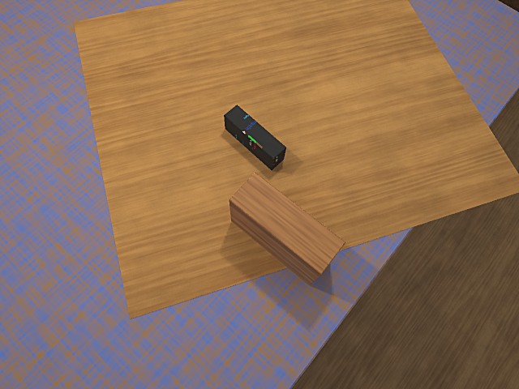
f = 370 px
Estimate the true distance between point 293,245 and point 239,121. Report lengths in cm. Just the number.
18.0

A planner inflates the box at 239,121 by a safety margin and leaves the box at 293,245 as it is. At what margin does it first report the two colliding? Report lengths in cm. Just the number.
4.3

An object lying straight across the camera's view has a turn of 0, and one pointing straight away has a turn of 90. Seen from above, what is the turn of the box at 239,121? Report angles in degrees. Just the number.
45

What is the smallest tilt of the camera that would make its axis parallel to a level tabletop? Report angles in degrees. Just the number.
68

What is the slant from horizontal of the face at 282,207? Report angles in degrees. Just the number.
0

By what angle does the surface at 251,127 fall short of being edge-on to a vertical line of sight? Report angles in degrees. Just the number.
90

